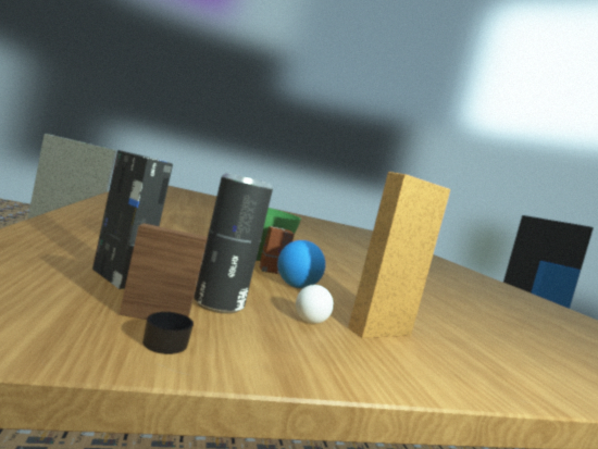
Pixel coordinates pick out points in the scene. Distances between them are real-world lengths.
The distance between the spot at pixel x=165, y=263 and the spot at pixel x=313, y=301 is 6 inches.
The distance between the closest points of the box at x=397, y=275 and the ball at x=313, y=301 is 1 inch.
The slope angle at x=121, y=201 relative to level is 90°.
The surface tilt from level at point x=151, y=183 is 90°.
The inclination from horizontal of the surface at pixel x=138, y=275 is 90°.
